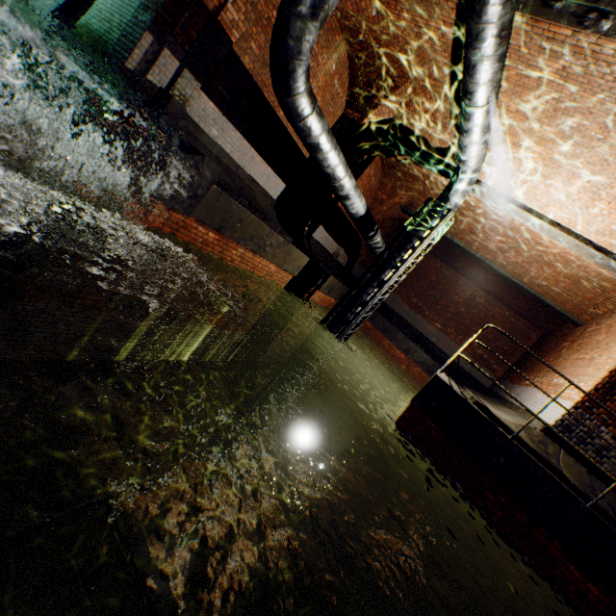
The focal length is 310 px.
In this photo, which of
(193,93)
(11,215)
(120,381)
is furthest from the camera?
(120,381)

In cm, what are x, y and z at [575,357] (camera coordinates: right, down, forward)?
(751, 139, 866)

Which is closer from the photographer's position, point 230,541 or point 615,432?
point 230,541

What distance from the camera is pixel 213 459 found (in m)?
7.41

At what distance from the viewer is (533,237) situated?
9094mm

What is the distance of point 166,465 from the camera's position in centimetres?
642

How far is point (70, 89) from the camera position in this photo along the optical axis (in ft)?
14.1

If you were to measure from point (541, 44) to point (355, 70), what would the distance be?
17.0 feet

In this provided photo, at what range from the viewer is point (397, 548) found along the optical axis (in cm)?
545

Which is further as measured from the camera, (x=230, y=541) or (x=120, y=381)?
(x=120, y=381)

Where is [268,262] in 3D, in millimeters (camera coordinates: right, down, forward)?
(-1039, -1189, 8008)

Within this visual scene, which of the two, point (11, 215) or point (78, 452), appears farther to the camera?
point (78, 452)

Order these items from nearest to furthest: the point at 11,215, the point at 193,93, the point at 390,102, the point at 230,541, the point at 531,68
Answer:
the point at 11,215
the point at 531,68
the point at 230,541
the point at 193,93
the point at 390,102

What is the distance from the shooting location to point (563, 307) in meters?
11.0

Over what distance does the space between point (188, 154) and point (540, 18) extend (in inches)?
197

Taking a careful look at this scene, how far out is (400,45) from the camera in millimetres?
6566

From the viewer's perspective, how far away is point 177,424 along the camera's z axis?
7.36 metres

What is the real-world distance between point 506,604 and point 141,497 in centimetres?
621

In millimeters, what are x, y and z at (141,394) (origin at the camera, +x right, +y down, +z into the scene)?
(-3750, 1946, 6957)

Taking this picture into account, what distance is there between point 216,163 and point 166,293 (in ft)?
10.8

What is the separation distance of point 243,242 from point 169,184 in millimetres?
2194

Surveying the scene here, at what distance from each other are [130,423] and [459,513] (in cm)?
642

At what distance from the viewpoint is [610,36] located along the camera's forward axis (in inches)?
139
